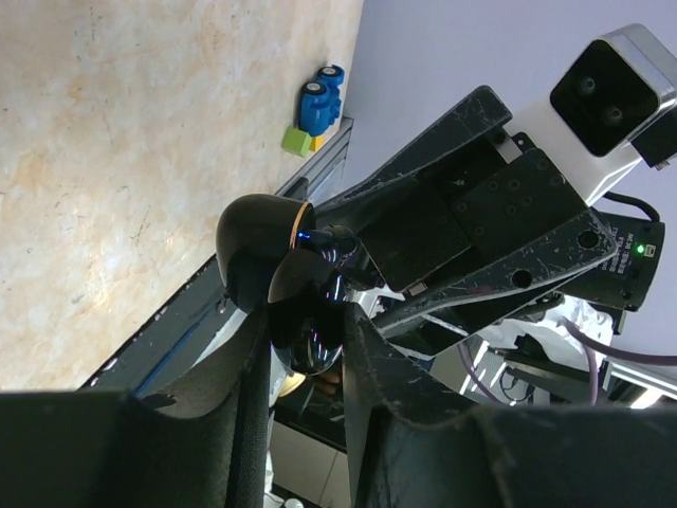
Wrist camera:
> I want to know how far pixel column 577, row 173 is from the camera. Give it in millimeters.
229
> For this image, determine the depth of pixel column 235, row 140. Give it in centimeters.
41.9
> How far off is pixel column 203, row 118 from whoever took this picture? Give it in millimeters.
353
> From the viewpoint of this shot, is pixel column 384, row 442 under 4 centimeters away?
No
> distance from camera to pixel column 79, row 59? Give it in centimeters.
22.3
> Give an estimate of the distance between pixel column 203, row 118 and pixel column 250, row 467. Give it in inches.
12.6
